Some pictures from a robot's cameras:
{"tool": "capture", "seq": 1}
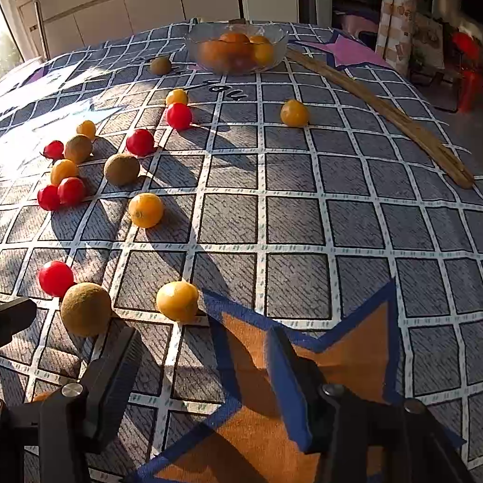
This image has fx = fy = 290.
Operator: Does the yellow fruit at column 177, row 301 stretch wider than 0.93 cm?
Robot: Yep.
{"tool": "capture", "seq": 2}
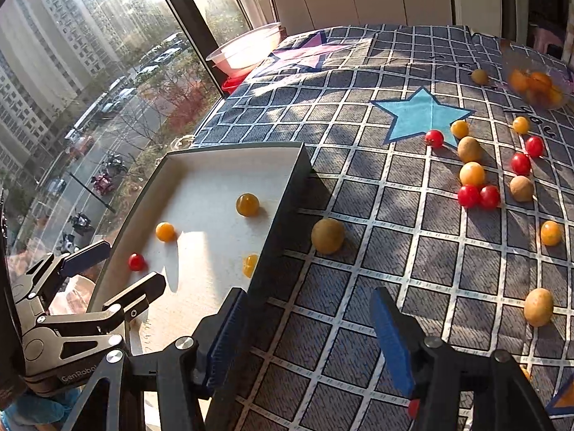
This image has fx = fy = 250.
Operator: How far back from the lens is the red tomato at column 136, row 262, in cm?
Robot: 23.8 cm.
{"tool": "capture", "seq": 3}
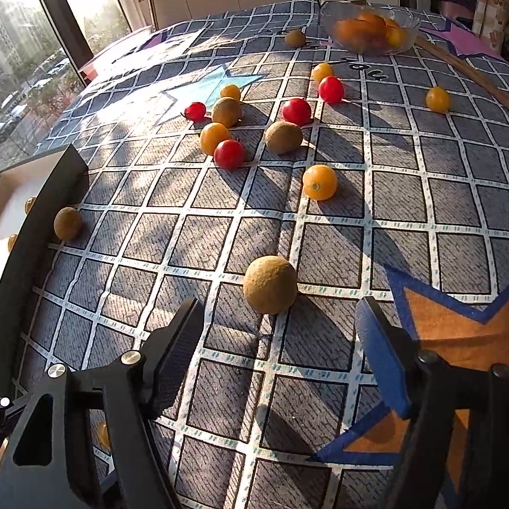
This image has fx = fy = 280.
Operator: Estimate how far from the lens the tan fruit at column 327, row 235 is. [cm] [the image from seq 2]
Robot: 18.8 cm.
